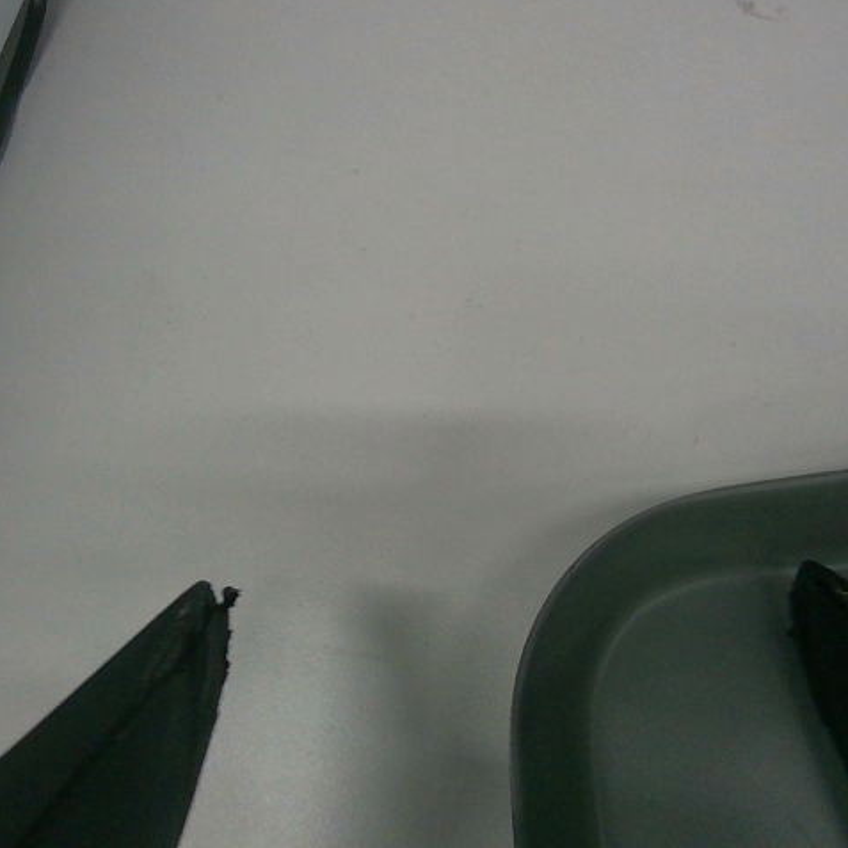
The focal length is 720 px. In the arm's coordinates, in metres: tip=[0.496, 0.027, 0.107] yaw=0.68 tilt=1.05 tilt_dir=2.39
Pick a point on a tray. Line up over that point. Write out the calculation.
Tray: at (690, 653)
Where the gripper would land: (519, 629)
Error right in the image ≈ 0.026 m
Error up in the image ≈ -0.008 m
Image right, in the arm's axes = (cos(yaw), sin(yaw)) = (cos(0.68), sin(0.68)) = (0.778, 0.629)
Image up, in the arm's axes = (-sin(yaw), cos(yaw)) = (-0.629, 0.778)
Move = error right × image right + error up × image up = 0.026 × (0.778, 0.629) + (-0.008) × (-0.629, 0.778) = (0.025, 0.010) m
New position = tip + move = (0.496, 0.027) + (0.025, 0.010) = (0.521, 0.037) m
Length of the move = √(0.025² + 0.010²) = 0.027 m
Lined up to begin with (within 0.02 m)? 0.027 ≥ 0.02, so no
